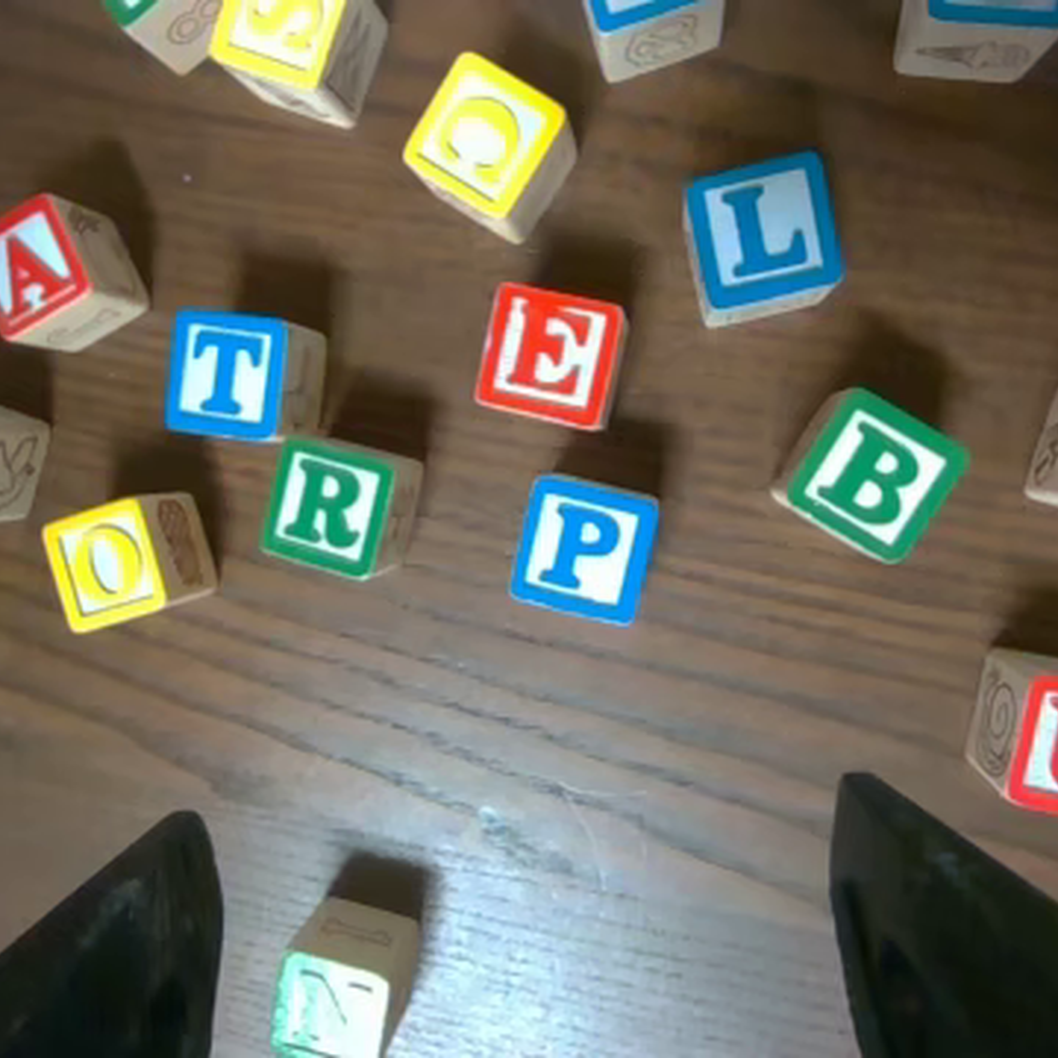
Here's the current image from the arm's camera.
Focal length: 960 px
> To be centred horizontally in the shot, must the yellow-faced cube at (130,553) move to the right or to the left?
right
> Can you tell me if the yellow-faced cube at (130,553) is too wide for a gripper that opens to 6.5 centimeters? (Y/N)
N.
